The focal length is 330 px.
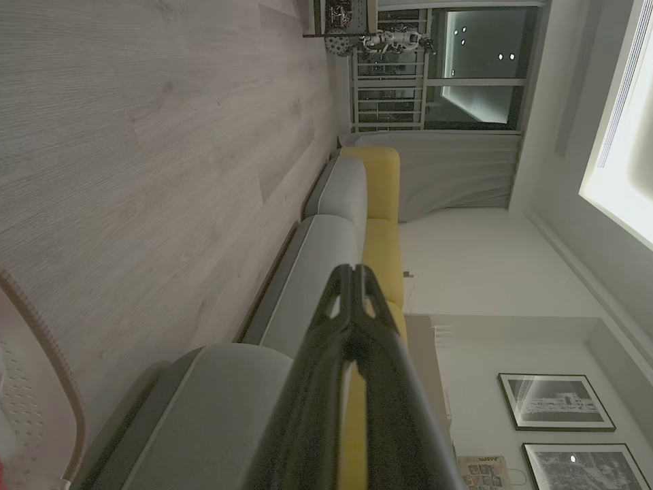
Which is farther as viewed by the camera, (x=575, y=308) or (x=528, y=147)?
(x=528, y=147)

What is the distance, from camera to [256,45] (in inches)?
52.18

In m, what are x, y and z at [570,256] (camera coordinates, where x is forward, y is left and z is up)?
(3.054, -2.419, -0.116)

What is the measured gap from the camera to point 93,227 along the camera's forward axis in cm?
61.8

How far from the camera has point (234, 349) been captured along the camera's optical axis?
0.763m

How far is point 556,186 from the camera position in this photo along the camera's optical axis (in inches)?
137.43

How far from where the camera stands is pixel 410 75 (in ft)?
12.143

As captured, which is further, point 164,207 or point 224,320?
point 224,320

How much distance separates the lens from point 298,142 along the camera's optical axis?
2.043 meters

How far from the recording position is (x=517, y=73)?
3.584m

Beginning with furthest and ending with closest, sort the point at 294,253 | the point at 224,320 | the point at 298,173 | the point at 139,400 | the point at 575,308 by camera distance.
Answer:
1. the point at 575,308
2. the point at 298,173
3. the point at 294,253
4. the point at 224,320
5. the point at 139,400

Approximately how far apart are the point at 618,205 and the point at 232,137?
3.361m

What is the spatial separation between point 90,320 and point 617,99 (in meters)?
3.917

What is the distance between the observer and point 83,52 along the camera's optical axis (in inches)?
22.50

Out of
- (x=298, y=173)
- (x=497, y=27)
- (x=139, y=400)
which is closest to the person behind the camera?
(x=139, y=400)

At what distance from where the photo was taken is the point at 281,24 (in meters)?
1.633

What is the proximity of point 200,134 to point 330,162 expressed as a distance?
197.1cm

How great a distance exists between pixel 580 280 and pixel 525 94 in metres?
2.218

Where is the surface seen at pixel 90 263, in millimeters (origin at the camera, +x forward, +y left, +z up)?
(615, 411, -31)

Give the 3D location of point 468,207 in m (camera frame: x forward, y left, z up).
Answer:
(4.078, -1.804, 0.476)

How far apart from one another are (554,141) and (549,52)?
971 millimetres

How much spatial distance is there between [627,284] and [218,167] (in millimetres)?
3105

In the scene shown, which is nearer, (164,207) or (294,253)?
(164,207)
